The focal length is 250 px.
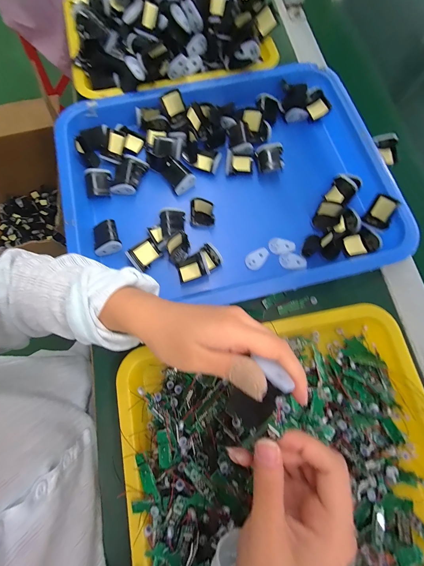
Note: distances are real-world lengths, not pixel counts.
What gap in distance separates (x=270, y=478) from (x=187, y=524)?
14.9 cm

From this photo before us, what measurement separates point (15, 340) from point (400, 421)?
0.434 m

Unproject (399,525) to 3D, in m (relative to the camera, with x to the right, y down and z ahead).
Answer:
(0.187, 0.242, 0.278)

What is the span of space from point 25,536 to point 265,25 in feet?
2.217

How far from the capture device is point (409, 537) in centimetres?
27.2

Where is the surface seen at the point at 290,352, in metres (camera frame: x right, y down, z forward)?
(0.052, 0.046, 0.177)

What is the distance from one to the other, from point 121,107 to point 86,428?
1.463 ft

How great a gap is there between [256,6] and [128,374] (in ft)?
1.847

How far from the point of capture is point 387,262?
319 millimetres

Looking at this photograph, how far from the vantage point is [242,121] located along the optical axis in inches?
14.46

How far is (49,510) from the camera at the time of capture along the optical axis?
0.206 metres

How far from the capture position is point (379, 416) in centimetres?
29.5

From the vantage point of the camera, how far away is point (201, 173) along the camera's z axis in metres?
0.367

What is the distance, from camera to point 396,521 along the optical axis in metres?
0.278

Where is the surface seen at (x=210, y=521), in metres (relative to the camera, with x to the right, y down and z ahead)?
(-0.003, 0.220, 0.245)

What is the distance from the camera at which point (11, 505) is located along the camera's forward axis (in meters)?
0.182

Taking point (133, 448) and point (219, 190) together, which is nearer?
point (133, 448)

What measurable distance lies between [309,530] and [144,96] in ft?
1.613

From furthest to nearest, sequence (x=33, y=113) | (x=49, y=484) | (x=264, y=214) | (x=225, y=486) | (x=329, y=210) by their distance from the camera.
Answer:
(x=33, y=113) → (x=264, y=214) → (x=329, y=210) → (x=225, y=486) → (x=49, y=484)

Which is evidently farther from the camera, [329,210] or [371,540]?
[329,210]

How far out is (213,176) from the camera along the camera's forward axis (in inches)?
14.57

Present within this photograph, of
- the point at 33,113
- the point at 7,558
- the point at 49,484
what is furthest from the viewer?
the point at 33,113
